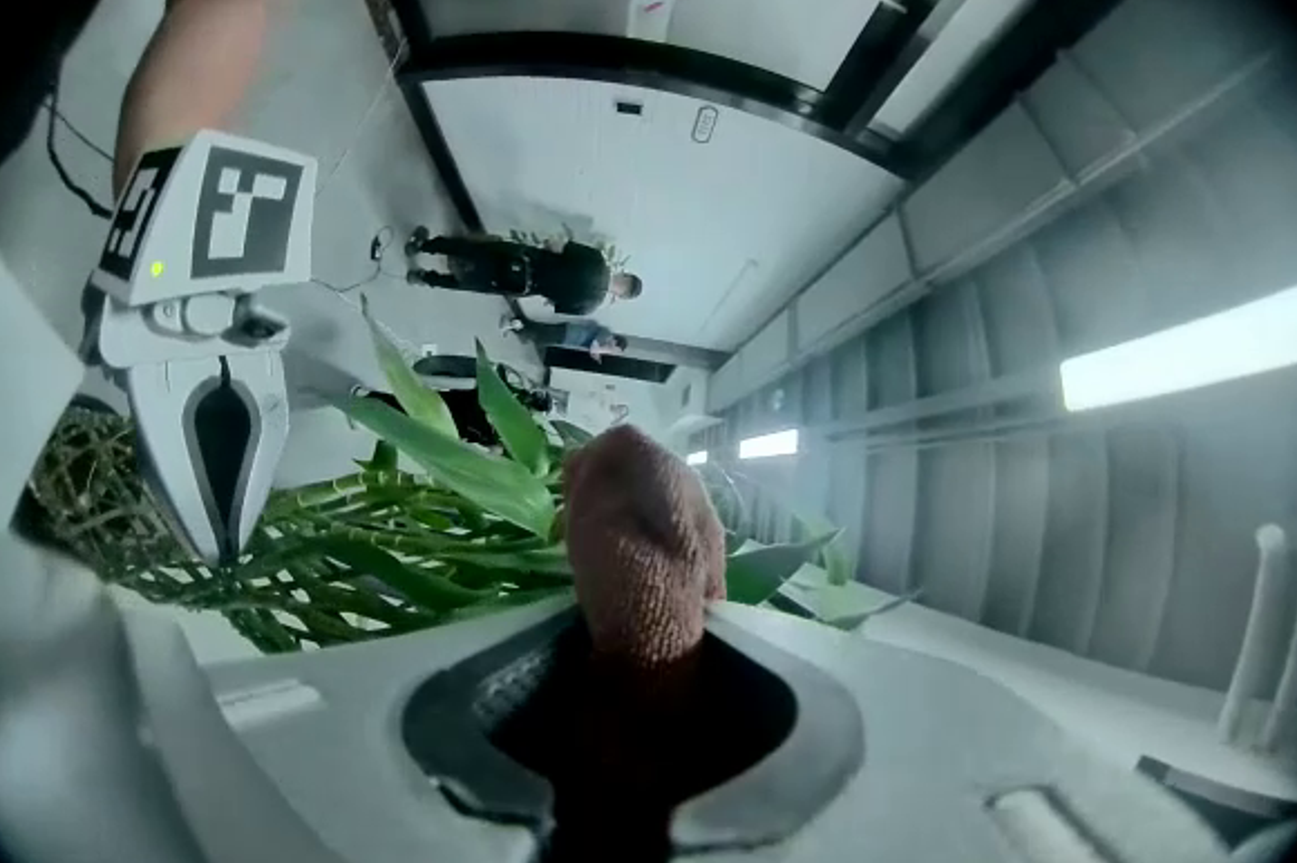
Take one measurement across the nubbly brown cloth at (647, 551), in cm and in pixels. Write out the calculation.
Physical size ≈ 6.5 cm
Edges: (619, 425), (672, 661)
Size in pixels = √((672 − 619)² + (661 − 425)²) = 242 px
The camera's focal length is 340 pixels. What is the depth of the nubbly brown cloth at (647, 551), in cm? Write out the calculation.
Depth = focal length × physical size / size in pixels = 340 × 6.5 / 242 = 9.1 cm
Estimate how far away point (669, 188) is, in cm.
218.1
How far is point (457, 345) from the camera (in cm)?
302.7
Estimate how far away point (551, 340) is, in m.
4.523
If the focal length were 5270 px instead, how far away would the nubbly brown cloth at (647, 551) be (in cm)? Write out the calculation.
Depth = focal length × physical size / size in pixels = 5270 × 6.5 / 242 = 141.5 cm
